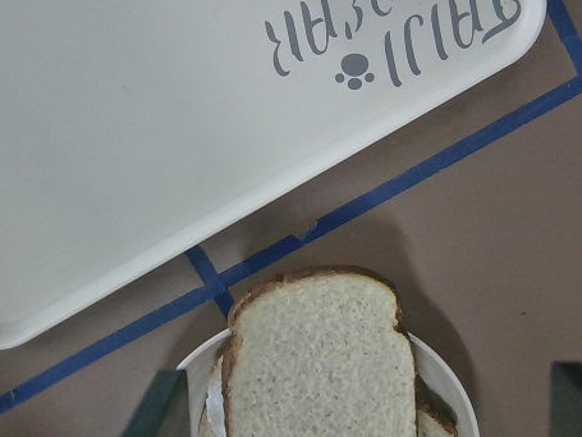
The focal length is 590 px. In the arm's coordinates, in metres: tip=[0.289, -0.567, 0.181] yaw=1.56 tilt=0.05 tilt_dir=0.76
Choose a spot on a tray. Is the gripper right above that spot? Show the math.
Tray: pixel (155, 41)
Going straight down, the gripper lands at: (332, 224)
Offset right in the image ≈ -0.095 m
Offset up in the image ≈ 0.105 m
Image right, in the arm's axes = (cos(yaw), sin(yaw)) = (cos(1.56), sin(1.56)) = (0.011, 1.000)
Image up, in the arm's axes = (-sin(yaw), cos(yaw)) = (-1.000, 0.011)
Move = offset right · image right + offset up · image up = -0.095 · (0.011, 1.000) + 0.105 · (-1.000, 0.011) = (-0.106, -0.094) m
Target = tip + move = (0.289, -0.567) + (-0.106, -0.094) = (0.183, -0.661) m
Distance to move = √((-0.106)² + (-0.094)²) = 0.142 m
Lined up (within 0.02 m)? 0.142 ≥ 0.02, so no
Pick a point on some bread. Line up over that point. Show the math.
Bread: pixel (320, 363)
Going straight down, the gripper lands at: (332, 224)
Offset right in the image ≈ -0.009 m
Offset up in the image ≈ -0.064 m
Image right, in the arm's axes = (cos(yaw), sin(yaw)) = (cos(1.56), sin(1.56)) = (0.011, 1.000)
Image up, in the arm's axes = (-sin(yaw), cos(yaw)) = (-1.000, 0.011)
Move = offset right · image right + offset up · image up = -0.009 · (0.011, 1.000) + (-0.064) · (-1.000, 0.011) = (0.064, -0.010) m
Target = tip + move = (0.289, -0.567) + (0.064, -0.010) = (0.353, -0.577) m
Distance to move = √(0.064² + (-0.010)²) = 0.065 m
Lined up before the move (within 0.02 m)? 0.065 ≥ 0.02, so no
